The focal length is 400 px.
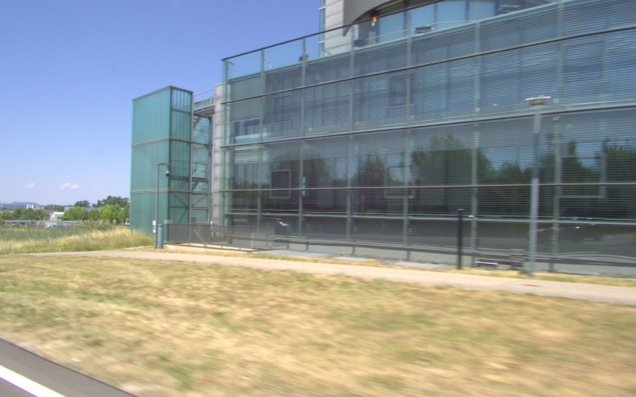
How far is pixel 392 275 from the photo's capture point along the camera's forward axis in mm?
10341

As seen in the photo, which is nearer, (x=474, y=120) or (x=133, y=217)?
(x=474, y=120)

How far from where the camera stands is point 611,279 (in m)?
9.92

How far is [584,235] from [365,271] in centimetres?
715

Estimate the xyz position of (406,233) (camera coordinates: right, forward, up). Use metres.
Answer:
(3.52, 15.43, -1.32)

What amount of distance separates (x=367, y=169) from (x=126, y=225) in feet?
74.7

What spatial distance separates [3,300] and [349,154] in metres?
11.9

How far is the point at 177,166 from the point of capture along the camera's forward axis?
92.9 ft

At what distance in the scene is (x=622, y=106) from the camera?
10.9 metres

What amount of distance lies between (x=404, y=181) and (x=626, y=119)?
7159 millimetres

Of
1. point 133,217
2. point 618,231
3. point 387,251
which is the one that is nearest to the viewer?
point 618,231

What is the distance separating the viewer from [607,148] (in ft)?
37.6

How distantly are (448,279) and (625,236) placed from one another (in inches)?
253

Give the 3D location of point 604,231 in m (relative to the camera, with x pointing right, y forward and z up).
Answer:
(8.86, 11.72, -0.97)

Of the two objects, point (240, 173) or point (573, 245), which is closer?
point (573, 245)

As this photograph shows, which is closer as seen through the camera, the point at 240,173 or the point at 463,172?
the point at 463,172

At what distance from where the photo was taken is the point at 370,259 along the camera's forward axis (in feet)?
46.9

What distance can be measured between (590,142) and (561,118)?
3.78 ft

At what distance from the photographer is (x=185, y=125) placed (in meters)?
28.7

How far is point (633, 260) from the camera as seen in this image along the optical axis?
1132 centimetres

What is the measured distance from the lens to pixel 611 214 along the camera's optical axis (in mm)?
11411

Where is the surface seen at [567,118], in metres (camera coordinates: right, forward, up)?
(8.05, 12.38, 2.50)

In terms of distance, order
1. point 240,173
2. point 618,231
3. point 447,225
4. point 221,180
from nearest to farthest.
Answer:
point 618,231 < point 447,225 < point 240,173 < point 221,180
